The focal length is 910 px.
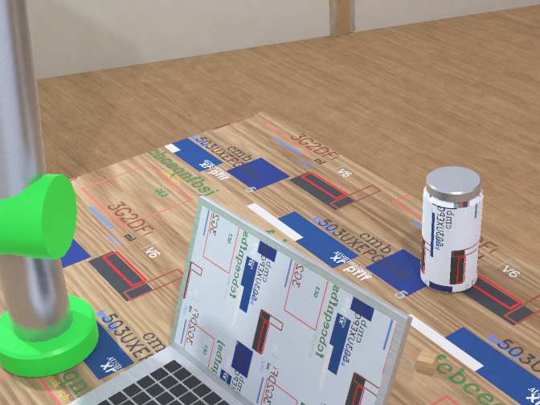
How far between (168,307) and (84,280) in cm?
13.9

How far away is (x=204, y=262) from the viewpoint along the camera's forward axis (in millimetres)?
1044

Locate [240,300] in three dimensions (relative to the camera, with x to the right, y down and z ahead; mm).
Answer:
(-32, 108, 1001)

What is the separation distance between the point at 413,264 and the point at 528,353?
219mm

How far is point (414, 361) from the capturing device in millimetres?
1069

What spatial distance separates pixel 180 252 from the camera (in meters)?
1.29

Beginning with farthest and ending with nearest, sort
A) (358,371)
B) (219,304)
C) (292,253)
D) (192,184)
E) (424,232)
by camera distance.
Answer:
(192,184)
(424,232)
(219,304)
(292,253)
(358,371)

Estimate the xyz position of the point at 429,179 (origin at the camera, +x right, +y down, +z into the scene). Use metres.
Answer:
(0.198, -0.028, 1.124)

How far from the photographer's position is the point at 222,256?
1.02m

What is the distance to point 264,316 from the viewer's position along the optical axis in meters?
0.97

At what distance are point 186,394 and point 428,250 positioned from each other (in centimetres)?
36.0

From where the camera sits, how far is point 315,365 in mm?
923

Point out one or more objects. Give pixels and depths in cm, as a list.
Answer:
- block [427, 362]: 103.8 cm
- jar [451, 229]: 111.8 cm

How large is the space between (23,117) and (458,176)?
0.52m

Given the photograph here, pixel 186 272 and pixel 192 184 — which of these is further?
pixel 192 184

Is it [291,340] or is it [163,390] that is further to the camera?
[163,390]

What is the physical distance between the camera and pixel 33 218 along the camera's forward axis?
98.1cm

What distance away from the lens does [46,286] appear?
105.3 centimetres
